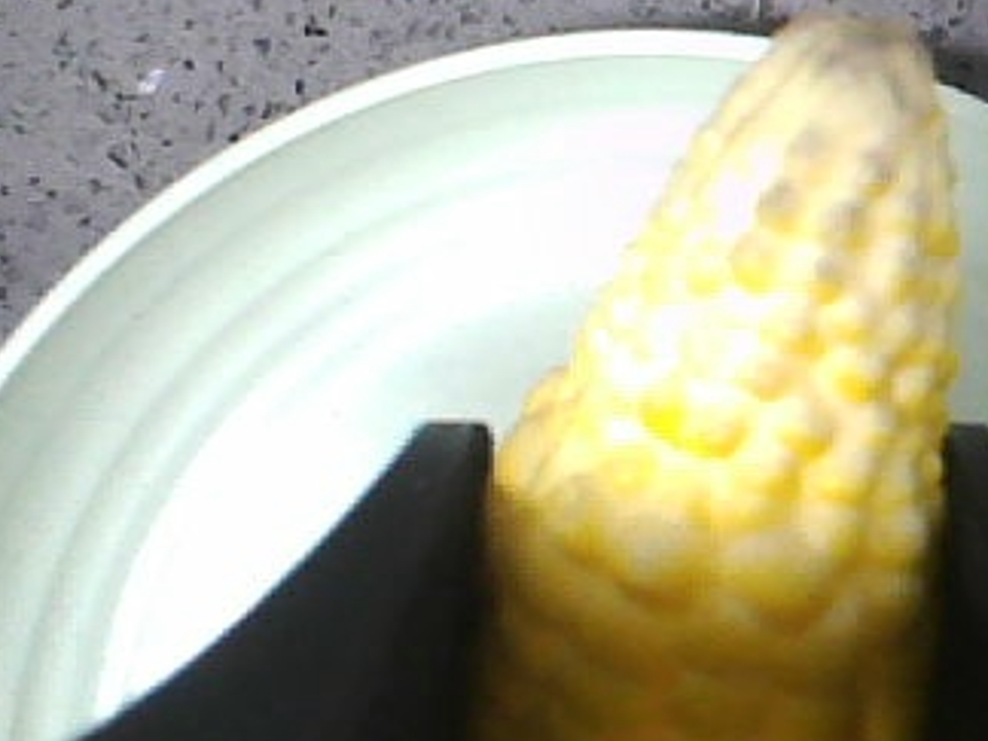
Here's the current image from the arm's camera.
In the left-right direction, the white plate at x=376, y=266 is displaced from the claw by 4 centimeters left.
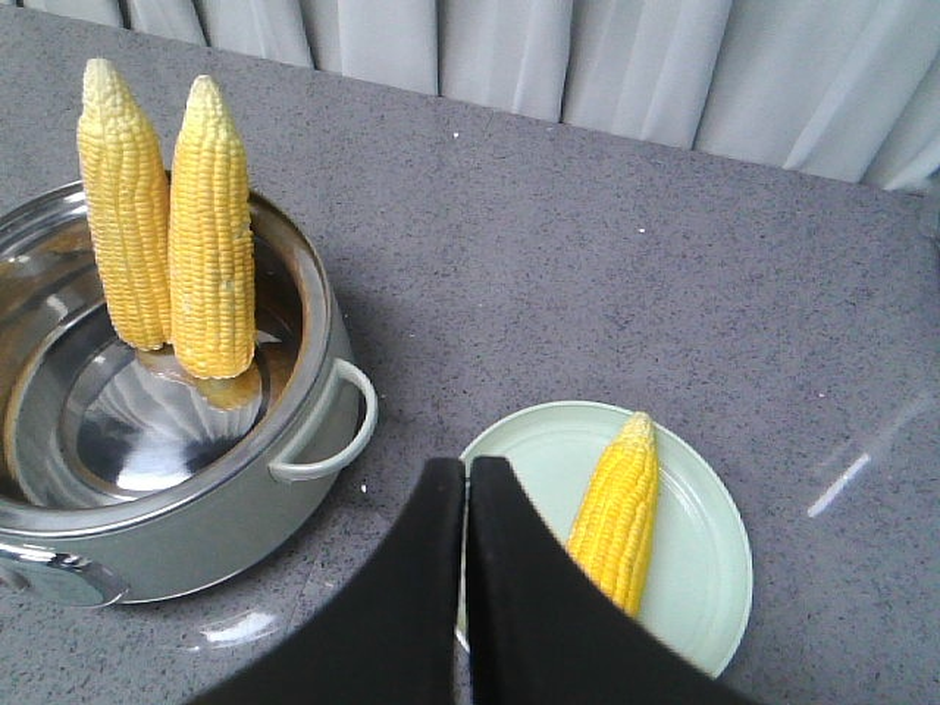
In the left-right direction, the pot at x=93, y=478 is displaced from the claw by 22 centimeters left.
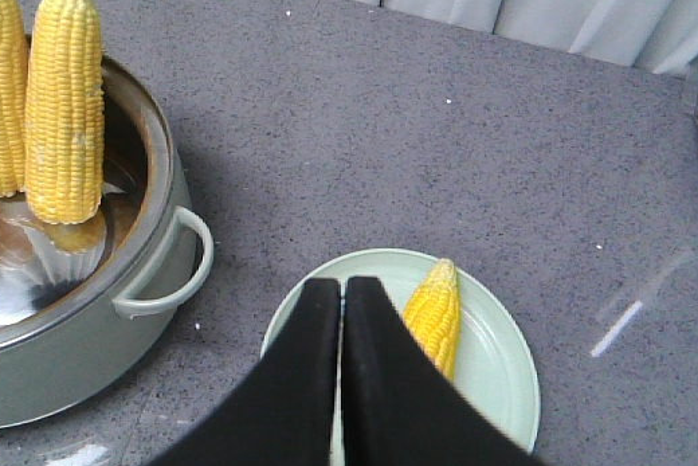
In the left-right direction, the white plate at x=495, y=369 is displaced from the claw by 11 centimeters right.
